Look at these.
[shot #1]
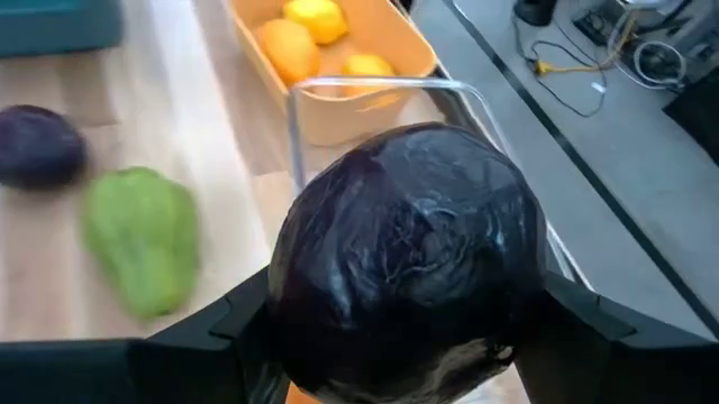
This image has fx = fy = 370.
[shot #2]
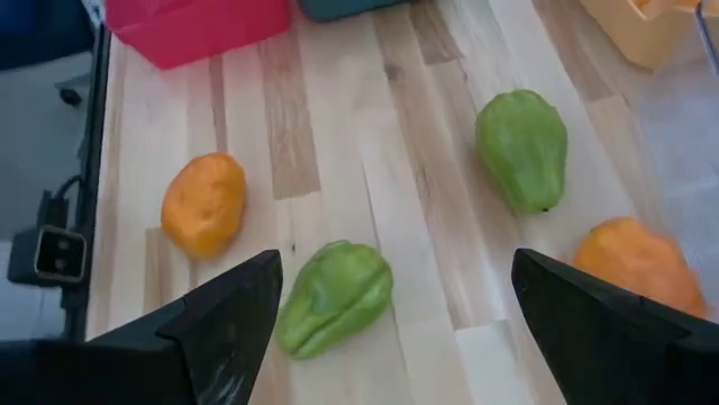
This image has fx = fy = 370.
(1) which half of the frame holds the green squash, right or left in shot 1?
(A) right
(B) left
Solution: (B)
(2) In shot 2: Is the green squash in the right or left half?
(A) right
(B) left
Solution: (A)
